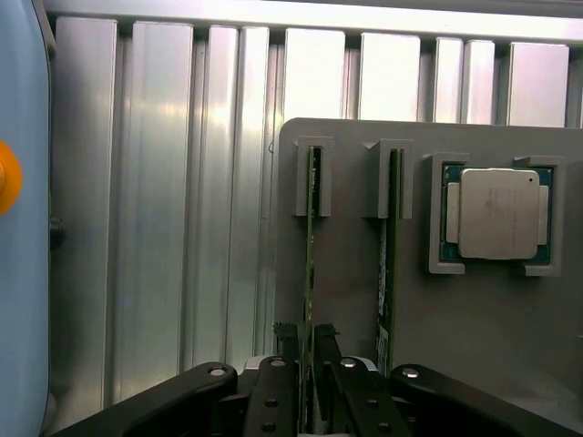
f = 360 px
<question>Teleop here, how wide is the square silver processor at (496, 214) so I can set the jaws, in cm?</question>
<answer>3.8 cm</answer>
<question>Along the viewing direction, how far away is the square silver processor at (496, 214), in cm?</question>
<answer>16.8 cm</answer>
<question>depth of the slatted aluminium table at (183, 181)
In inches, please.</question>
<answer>7.4 in</answer>
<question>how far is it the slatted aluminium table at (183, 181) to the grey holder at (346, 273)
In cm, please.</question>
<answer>9.7 cm</answer>
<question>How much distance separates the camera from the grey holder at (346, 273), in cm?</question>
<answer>18.1 cm</answer>
